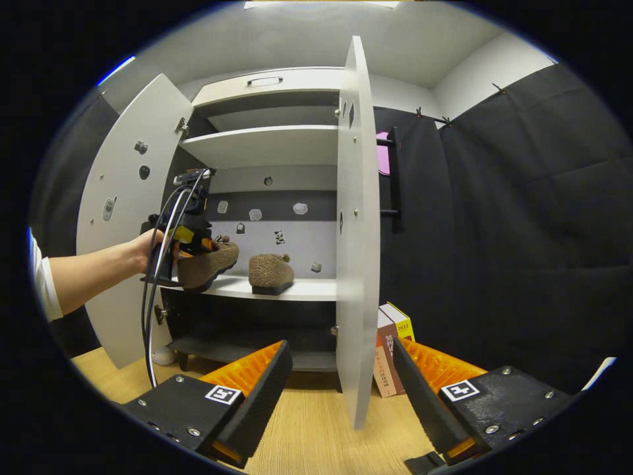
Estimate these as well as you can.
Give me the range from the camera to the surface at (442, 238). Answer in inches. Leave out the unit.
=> 34.3
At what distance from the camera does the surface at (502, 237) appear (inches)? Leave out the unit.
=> 24.7
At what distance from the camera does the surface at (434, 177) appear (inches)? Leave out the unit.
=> 35.7
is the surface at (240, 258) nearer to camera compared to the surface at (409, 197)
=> Yep.
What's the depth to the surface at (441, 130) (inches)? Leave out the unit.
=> 38.5
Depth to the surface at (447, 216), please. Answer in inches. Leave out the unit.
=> 34.7
